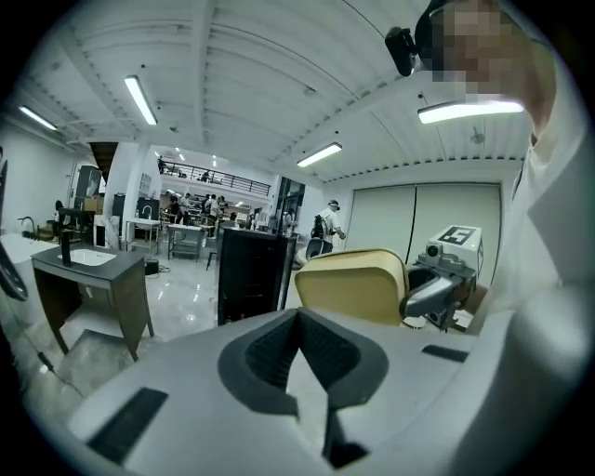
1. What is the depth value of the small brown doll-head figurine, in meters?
Not in the image
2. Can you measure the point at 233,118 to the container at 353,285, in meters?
3.21 meters
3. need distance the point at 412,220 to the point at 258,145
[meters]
3.99 meters
